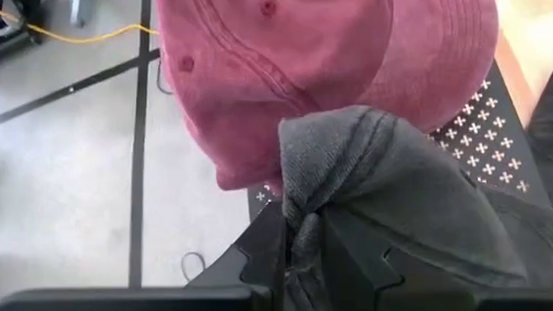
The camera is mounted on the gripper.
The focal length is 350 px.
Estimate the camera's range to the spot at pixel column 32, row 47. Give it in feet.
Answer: 8.0ft
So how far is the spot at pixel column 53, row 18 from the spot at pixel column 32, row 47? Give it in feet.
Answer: 0.8ft
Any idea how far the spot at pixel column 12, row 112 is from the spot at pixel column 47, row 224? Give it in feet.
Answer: 3.1ft
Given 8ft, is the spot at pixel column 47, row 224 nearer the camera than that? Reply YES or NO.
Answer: YES
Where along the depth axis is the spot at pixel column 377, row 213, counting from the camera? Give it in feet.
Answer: 0.4ft
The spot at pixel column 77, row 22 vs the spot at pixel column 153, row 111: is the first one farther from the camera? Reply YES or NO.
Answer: YES
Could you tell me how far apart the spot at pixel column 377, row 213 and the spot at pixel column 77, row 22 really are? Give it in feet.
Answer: 8.9ft
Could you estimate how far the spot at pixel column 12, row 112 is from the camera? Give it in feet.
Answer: 7.5ft
